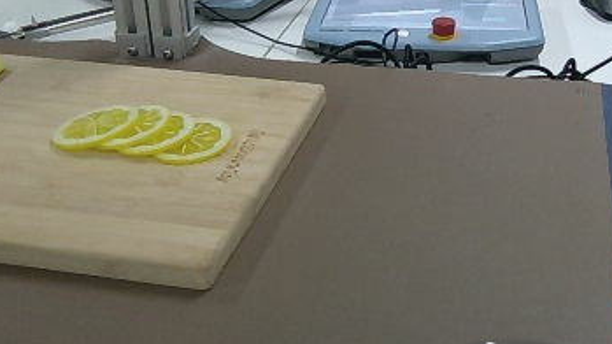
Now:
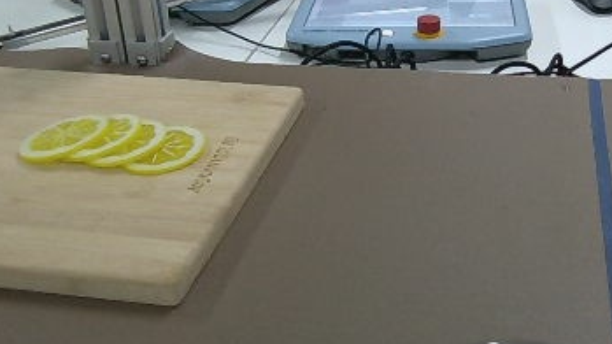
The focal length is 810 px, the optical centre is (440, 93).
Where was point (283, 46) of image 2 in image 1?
[299, 44]
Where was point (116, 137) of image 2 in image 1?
[146, 128]
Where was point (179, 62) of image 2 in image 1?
[204, 56]
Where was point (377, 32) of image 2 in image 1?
[394, 32]
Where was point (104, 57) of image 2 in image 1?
[131, 49]
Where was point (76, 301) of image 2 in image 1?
[110, 282]
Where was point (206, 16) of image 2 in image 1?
[224, 12]
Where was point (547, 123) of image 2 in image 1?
[562, 126]
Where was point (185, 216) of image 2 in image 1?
[214, 205]
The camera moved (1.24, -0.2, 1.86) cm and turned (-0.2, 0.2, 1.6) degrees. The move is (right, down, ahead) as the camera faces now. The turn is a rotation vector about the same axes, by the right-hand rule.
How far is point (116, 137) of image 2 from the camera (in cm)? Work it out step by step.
Match in image 1: (146, 128)
Lens distortion: small
Corrected for the turn = (146, 128) rotated by (0.2, -0.2, -1.6) degrees = (144, 133)
Disparity in x = 144 - 116 = 28 px
Pixels from centre = 144 - 440 = -296 px
Depth = (focal length · move right - pixels from centre · move ahead) / disparity = (810 · 1.24 - (-296) · 1.86) / 28 = (1004.4 - (-550.56)) / 28 = 1554.96 / 28 = 55.5 cm
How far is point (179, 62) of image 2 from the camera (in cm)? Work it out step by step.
Match in image 1: (204, 56)
Lens distortion: small
Corrected for the turn = (204, 56) rotated by (0.2, -0.2, -1.6) degrees = (200, 60)
Disparity in x = 200 - 179 = 21 px
Pixels from centre = 200 - 440 = -240 px
Depth = (focal length · move right - pixels from centre · move ahead) / disparity = (810 · 1.24 - (-240) · 1.86) / 21 = (1004.4 - (-446.4)) / 21 = 1450.8 / 21 = 69.1 cm
